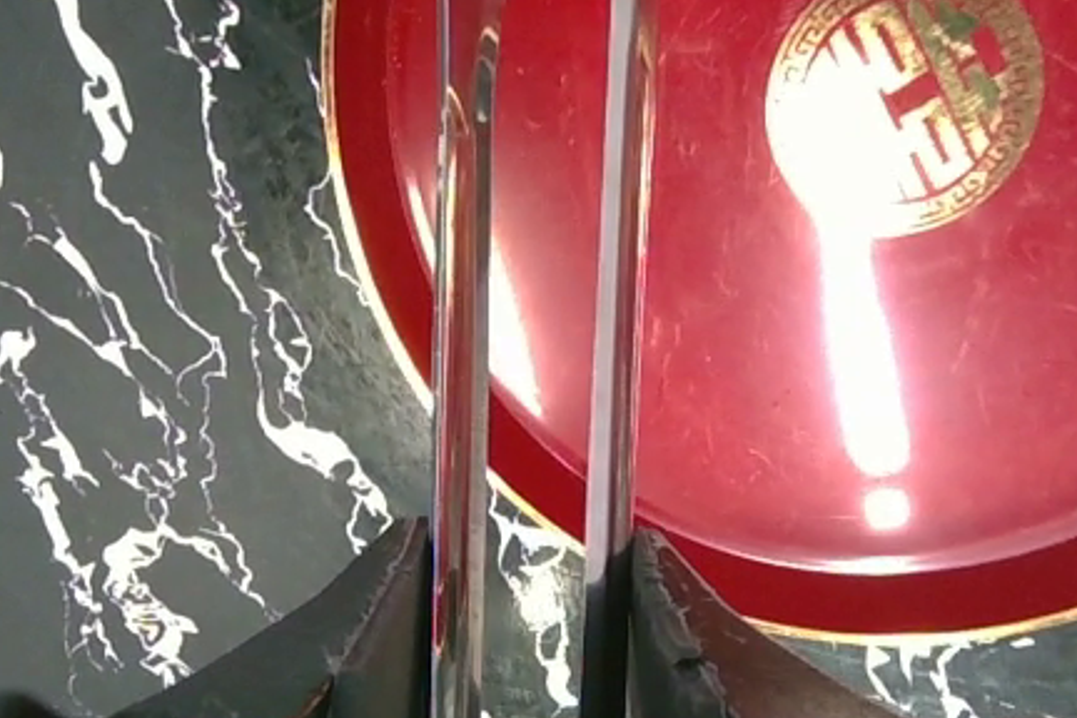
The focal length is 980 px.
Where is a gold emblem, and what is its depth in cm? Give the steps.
Location: (908, 73)
Endpoints: (776, 160), (1032, 32)
Apparent size = √((1032 − 776)² + (160 − 32)²) = 286 px
Real size ≈ 7.1 cm
Distance from the camera = focal length × real size ÷ apparent size = 980 × 7.1 ÷ 286 = 24.3 cm
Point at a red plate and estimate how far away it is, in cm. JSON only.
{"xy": [993, 340], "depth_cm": 27.4}
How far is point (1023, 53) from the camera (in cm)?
24.9
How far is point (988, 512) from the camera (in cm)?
29.0
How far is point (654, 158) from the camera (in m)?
0.269
